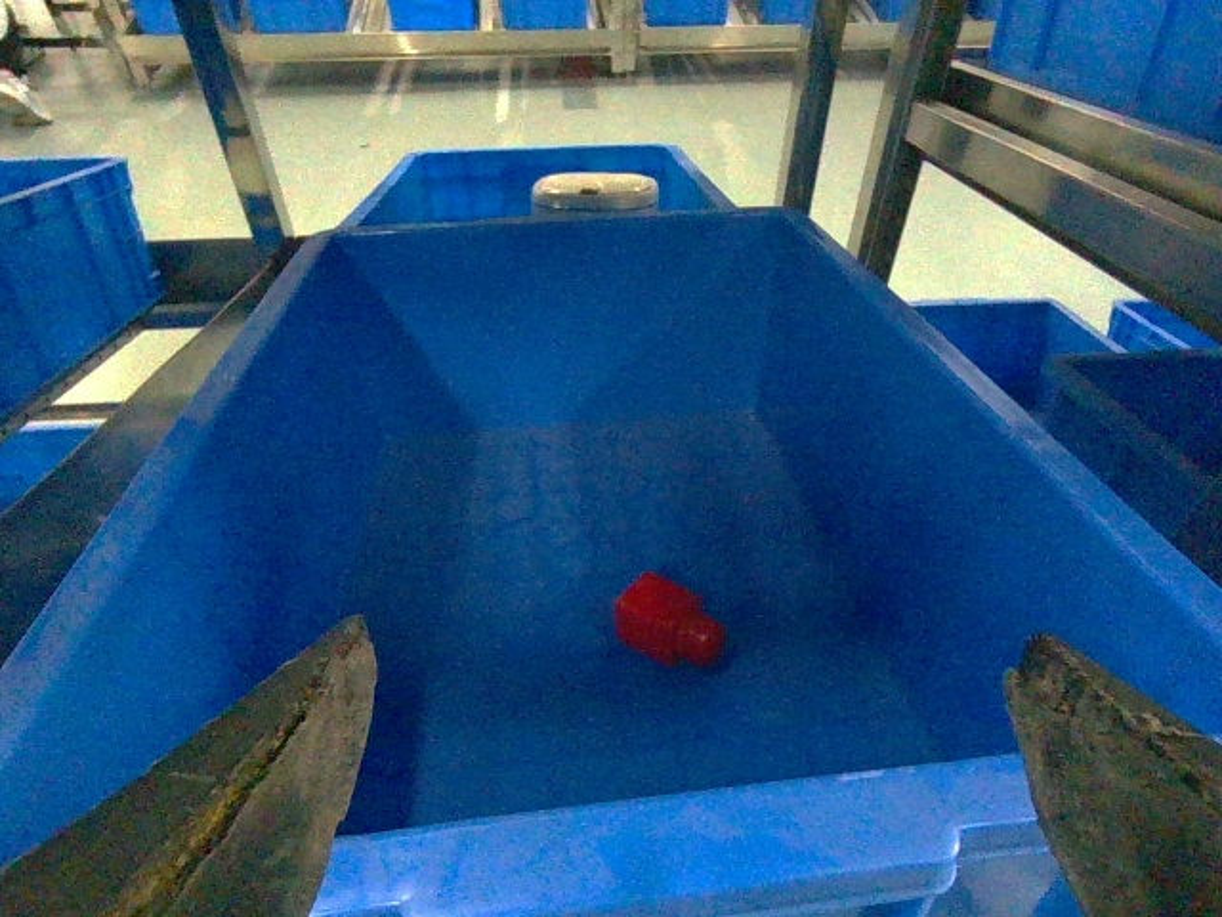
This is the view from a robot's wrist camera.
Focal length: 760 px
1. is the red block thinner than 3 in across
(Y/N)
Y
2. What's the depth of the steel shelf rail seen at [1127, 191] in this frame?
22.9 in
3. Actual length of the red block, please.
2.5 in
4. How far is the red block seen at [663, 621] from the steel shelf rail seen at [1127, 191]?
19.7 in
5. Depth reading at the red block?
16.2 in
